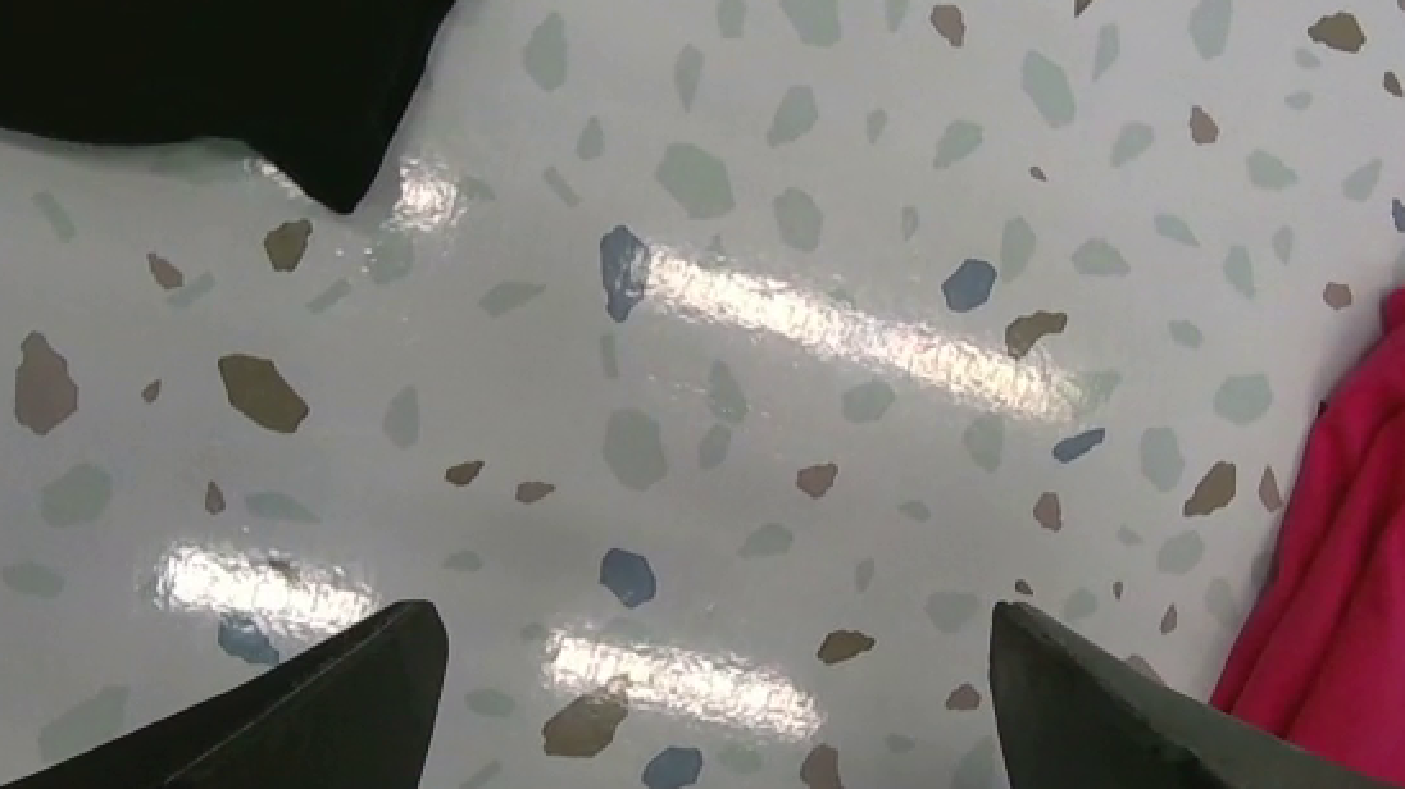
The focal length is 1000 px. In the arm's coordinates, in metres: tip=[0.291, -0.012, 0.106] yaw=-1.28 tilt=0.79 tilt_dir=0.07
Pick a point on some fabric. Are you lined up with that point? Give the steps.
Fabric: pixel (1403, 646)
Spot straight below the gripper: (639, 525)
Gap right in the picture ≈ 0.205 m
Gap up in the picture ≈ -0.036 m
Picture right, in the arm's axes = (cos(yaw), sin(yaw)) = (cos(-1.28), sin(-1.28)) = (0.287, -0.958)
Picture up, in the arm's axes = (-sin(yaw), cos(yaw)) = (0.958, 0.287)
Move = gap right × picture right + gap up × picture up = 0.205 × (0.287, -0.958) + (-0.036) × (0.958, 0.287) = (0.024, -0.207) m
New position = tip + move = (0.291, -0.012) + (0.024, -0.207) = (0.315, -0.219) m
Distance to move = √(0.024² + (-0.207)²) = 0.208 m
Lined up (within 0.02 m)? 0.208 ≥ 0.02, so no
